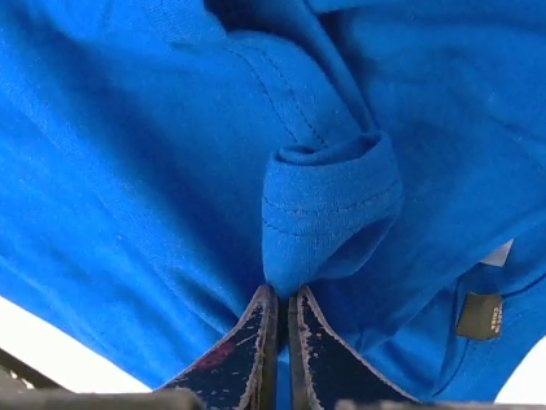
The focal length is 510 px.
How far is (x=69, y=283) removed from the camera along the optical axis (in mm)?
214

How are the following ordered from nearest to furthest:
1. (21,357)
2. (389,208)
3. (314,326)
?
(314,326)
(389,208)
(21,357)

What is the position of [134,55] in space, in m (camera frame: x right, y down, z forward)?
(-0.042, -0.045, 0.159)

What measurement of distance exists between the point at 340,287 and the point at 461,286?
0.127ft

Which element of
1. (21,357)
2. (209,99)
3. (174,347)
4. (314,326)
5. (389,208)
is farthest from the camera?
(21,357)

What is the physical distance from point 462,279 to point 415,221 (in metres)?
0.026

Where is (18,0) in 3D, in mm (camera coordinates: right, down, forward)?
(-77, -62, 160)

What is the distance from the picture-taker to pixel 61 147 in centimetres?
17.0

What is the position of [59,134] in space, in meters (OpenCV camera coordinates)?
(-0.068, -0.022, 0.166)

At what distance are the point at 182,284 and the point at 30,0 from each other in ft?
0.329

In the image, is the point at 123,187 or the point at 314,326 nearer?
the point at 314,326

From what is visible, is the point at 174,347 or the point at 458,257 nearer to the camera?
the point at 458,257

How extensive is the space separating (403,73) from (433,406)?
0.392 ft

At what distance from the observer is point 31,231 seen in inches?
8.44

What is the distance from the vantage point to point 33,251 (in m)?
0.216

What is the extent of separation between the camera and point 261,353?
0.093 meters

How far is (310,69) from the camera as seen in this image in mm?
135

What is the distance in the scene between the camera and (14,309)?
0.825 ft

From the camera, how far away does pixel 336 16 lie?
0.446 feet

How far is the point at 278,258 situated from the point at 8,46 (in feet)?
0.350

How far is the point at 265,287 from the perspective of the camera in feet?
0.451
